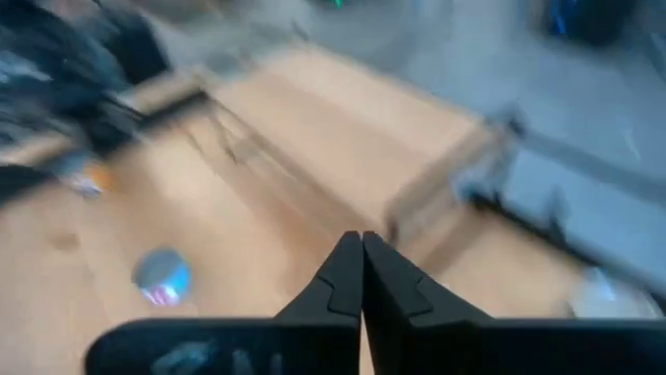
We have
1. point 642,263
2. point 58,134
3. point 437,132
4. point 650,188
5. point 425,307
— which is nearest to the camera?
point 425,307

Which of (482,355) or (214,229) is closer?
(482,355)

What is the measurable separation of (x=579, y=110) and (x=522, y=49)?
2.279 ft

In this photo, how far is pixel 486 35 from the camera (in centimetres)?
243.7

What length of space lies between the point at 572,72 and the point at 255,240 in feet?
7.64

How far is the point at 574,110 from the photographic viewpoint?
5.927 feet

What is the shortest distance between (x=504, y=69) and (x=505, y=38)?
0.40 meters

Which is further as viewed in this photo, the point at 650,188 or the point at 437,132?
the point at 650,188

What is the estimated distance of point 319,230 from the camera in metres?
0.49

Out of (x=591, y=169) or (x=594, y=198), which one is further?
(x=591, y=169)

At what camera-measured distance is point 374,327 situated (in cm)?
8.8

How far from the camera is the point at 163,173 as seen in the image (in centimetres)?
62.1

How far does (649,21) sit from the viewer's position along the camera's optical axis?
1.99 meters

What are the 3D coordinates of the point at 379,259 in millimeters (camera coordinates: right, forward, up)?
(13, 88, -19)

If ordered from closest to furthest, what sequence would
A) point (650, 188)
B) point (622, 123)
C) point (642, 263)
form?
point (642, 263), point (650, 188), point (622, 123)

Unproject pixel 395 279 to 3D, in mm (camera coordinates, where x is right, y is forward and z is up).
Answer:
(15, 77, -21)

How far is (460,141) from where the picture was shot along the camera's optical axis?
36.1 centimetres

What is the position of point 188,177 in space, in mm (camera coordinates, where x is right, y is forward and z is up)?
(-257, 603, 15)

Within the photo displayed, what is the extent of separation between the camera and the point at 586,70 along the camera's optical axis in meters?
2.02

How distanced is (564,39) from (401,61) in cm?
111.9

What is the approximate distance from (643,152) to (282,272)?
6.264 feet

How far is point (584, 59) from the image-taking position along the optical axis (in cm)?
208.8

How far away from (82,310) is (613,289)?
0.67m
